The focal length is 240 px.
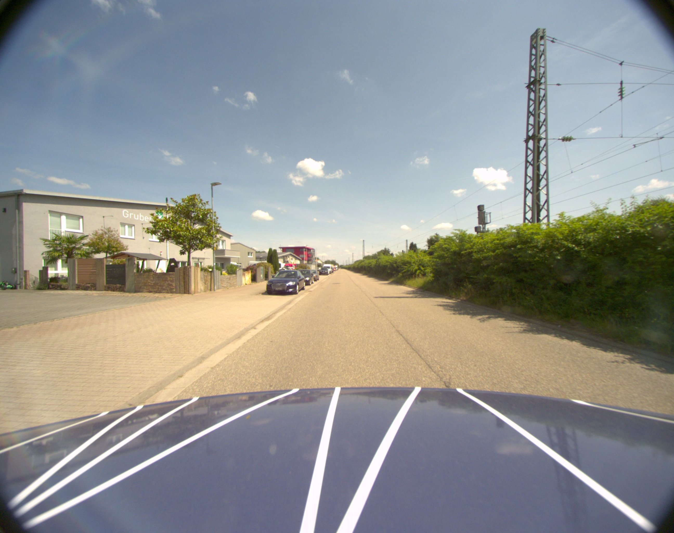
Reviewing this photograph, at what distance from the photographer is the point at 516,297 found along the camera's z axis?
691 centimetres

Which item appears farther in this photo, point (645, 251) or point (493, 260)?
point (493, 260)

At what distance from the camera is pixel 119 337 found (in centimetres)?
556

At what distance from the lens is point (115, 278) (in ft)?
44.3

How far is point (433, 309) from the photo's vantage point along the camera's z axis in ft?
28.8

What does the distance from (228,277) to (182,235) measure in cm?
466

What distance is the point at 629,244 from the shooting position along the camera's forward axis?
459cm

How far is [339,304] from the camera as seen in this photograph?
1077 centimetres

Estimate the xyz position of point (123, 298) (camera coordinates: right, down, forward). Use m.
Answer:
(-10.56, 1.45, 11.61)

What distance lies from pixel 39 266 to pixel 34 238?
71.0 inches

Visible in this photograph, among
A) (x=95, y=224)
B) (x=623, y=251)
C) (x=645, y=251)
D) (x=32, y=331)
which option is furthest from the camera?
(x=95, y=224)

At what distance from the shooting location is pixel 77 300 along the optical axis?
36.3 feet

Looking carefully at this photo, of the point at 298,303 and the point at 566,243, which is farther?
the point at 298,303

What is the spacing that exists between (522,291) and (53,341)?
12030mm

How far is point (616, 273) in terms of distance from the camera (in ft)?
16.1

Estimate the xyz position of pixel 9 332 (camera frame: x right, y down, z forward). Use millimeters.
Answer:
(-8039, 1538, 5793)

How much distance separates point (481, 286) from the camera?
883 centimetres

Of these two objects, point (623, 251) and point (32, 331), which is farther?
point (32, 331)

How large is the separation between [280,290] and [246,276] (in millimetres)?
7747

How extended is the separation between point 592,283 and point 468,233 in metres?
7.32

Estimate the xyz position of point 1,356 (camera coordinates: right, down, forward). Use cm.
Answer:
(-617, 159, 433)

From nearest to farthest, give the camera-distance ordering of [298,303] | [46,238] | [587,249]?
[587,249] < [298,303] < [46,238]

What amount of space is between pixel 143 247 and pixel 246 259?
3843cm
